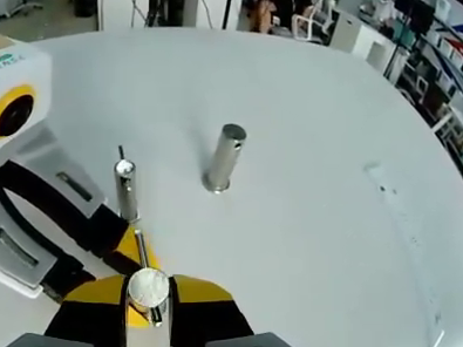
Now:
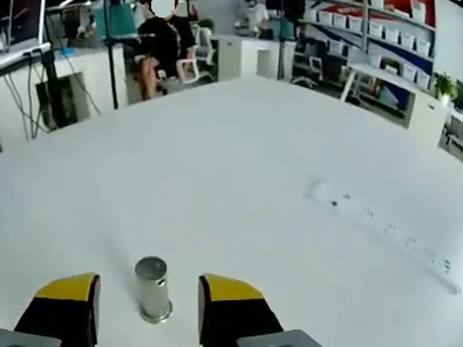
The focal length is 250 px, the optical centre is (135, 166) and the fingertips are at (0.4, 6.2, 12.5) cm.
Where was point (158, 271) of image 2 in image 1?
[239, 135]
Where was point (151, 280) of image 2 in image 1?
[231, 140]
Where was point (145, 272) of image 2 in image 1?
[230, 131]
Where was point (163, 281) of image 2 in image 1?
[239, 146]
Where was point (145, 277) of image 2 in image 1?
[228, 135]
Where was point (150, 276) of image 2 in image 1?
[232, 135]
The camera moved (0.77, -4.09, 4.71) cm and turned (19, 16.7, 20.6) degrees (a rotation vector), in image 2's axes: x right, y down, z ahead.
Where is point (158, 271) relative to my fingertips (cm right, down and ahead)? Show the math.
Match in image 1: (239, 135)
Lens distortion: too large to triangulate
Depth by eye ≈ 13.7 cm
Right of the camera ≈ 1.4 cm
Down from the camera ≈ 6.2 cm
Offset = (right, down, depth) - fingertips = (1.4, 6.2, 13.7) - (0.4, 6.2, 12.5) = (1.0, 0.0, 1.2) cm
Would closing now pinch that exact spot? maybe
